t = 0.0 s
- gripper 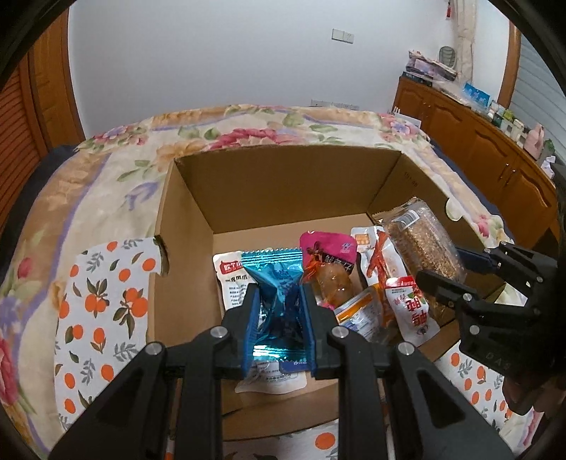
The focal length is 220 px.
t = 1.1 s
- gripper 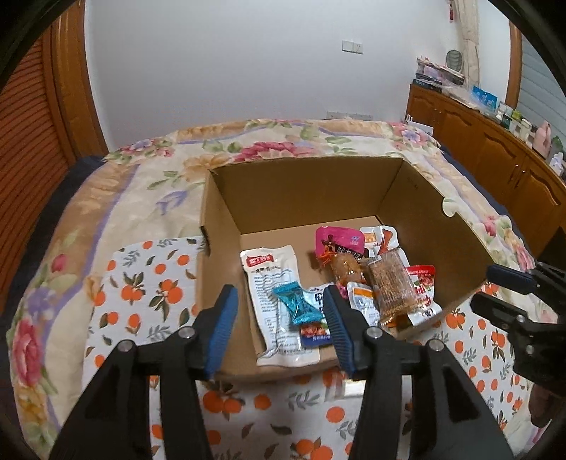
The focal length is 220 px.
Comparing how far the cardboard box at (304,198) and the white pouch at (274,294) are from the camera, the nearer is the white pouch.
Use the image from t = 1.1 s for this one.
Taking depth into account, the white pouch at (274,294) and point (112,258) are 0.288 metres apart.
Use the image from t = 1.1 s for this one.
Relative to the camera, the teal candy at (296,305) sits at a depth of 0.235 metres.
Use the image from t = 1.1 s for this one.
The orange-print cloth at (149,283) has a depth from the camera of 0.284 metres.
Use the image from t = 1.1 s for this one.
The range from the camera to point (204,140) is 0.695 metres.
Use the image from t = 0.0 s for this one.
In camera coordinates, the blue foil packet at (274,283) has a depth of 0.118 metres.
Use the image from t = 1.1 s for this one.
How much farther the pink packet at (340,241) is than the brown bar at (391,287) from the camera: 0.061 metres.
